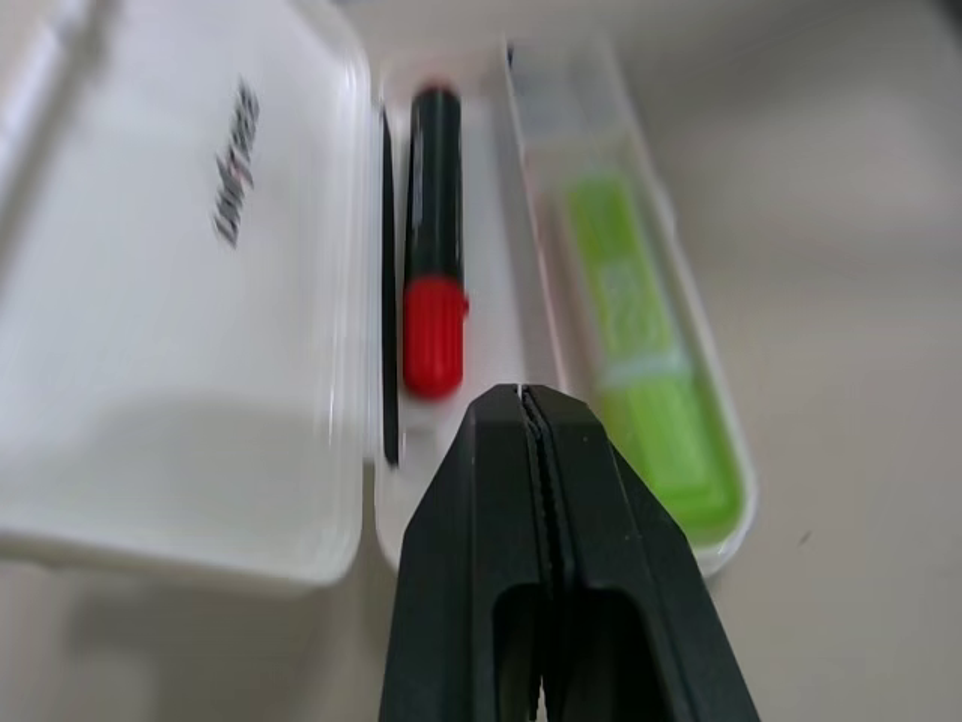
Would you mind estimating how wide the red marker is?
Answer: Something like 0.6 inches.
